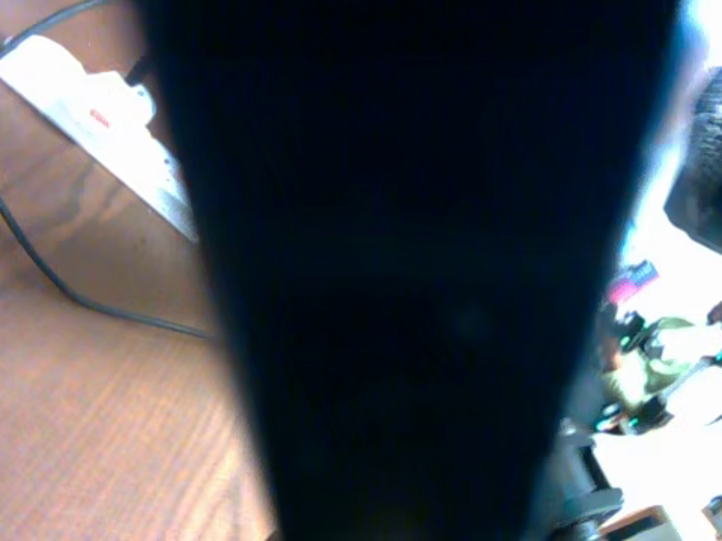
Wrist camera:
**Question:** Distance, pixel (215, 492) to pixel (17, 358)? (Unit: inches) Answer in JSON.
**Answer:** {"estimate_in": 5.6}

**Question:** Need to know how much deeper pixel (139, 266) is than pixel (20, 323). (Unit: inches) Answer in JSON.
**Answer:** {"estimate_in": 4.0}

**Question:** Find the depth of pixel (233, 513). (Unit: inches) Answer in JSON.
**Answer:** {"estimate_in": 12.8}

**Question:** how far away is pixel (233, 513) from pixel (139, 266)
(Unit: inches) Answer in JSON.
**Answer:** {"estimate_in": 7.8}

